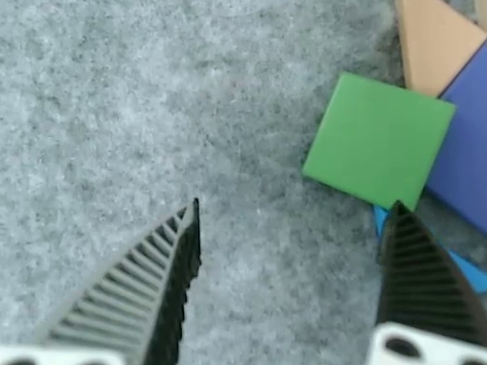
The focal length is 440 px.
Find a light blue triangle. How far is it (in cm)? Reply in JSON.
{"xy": [483, 283], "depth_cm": 13.5}
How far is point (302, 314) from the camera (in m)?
0.146
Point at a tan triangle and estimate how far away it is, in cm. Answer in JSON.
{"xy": [438, 38], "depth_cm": 13.5}
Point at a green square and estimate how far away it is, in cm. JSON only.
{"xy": [381, 134], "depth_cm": 13.1}
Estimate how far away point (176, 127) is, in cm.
14.7
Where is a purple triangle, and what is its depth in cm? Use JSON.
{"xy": [468, 172], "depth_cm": 13.4}
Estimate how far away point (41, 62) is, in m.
0.152
